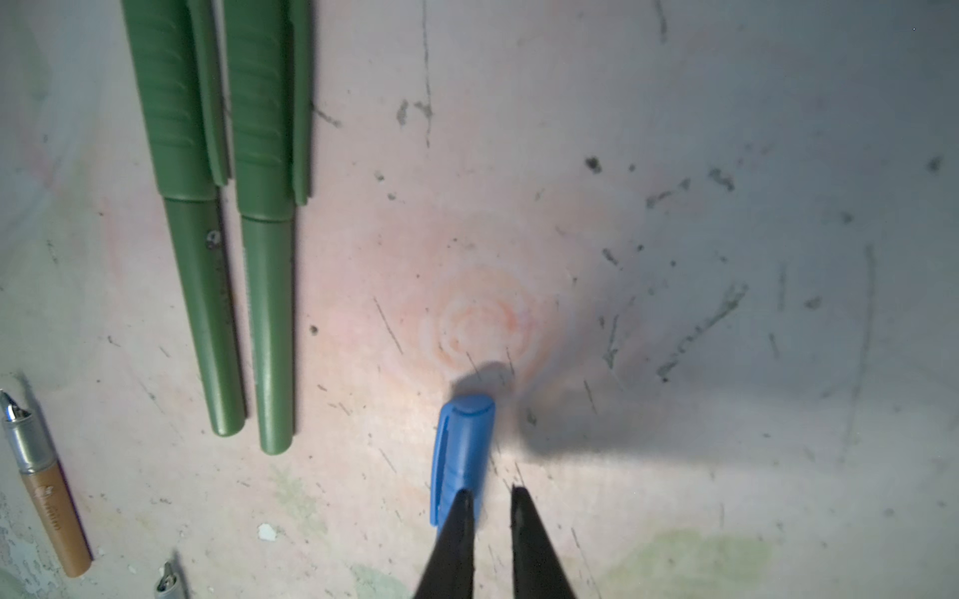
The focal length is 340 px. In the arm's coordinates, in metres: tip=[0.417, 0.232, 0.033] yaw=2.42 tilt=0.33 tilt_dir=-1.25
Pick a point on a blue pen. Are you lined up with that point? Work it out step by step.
Blue pen: at (464, 431)
Spot straight below the gripper: (498, 466)
Gap right in the picture ≈ -0.008 m
Gap up in the picture ≈ 0.017 m
Picture right, in the arm's axes = (cos(yaw), sin(yaw)) = (cos(2.42), sin(2.42)) = (-0.751, 0.661)
Picture up, in the arm's axes = (-sin(yaw), cos(yaw)) = (-0.661, -0.751)
Move = gap right × picture right + gap up × picture up = -0.008 × (-0.751, 0.661) + 0.017 × (-0.661, -0.751) = (-0.005, -0.018) m
New position = tip + move = (0.417, 0.232) + (-0.005, -0.018) = (0.412, 0.214) m
Length of the move = √((-0.005)² + (-0.018)²) = 0.019 m
Lined up (within 0.02 m)? 0.019 < 0.02, so yes
